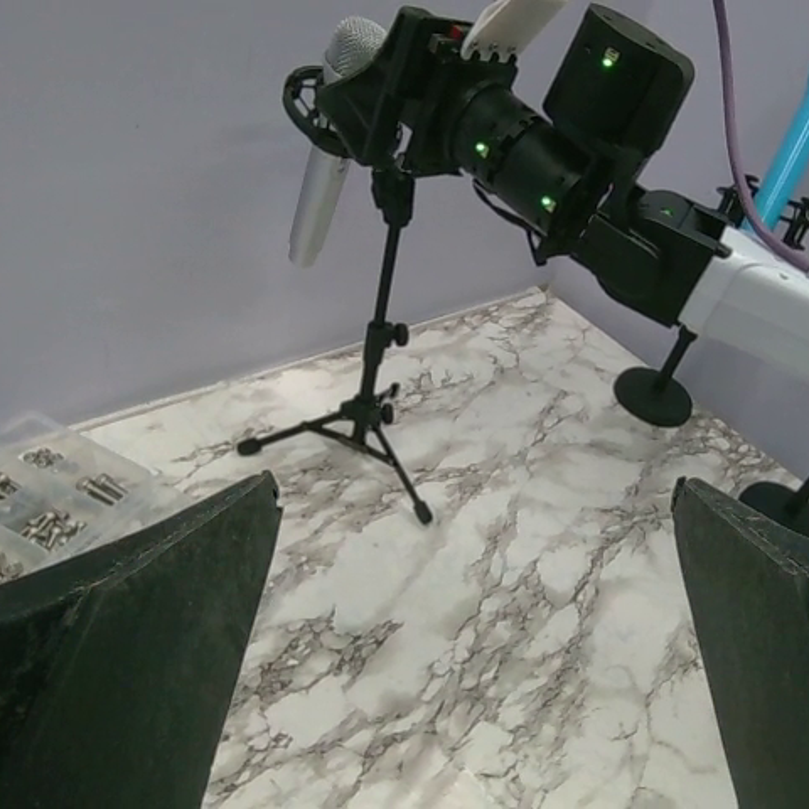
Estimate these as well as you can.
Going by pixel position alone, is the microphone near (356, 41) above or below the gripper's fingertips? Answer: above
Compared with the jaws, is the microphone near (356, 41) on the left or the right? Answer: left
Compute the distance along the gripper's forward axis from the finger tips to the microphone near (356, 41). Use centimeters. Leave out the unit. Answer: 41.4
